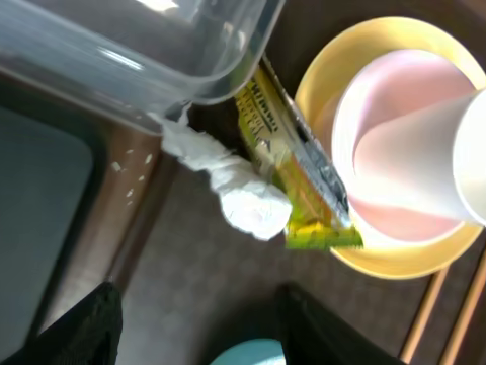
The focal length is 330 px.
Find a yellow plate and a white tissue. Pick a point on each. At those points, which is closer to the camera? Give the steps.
Yellow plate: at (383, 34), depth ~ 23.4 cm
White tissue: at (255, 204), depth ~ 19.7 cm
Comparison: 19.7 < 23.4
Answer: white tissue
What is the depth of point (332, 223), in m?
0.179
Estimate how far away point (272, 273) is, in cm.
23.2
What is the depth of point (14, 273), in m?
0.195
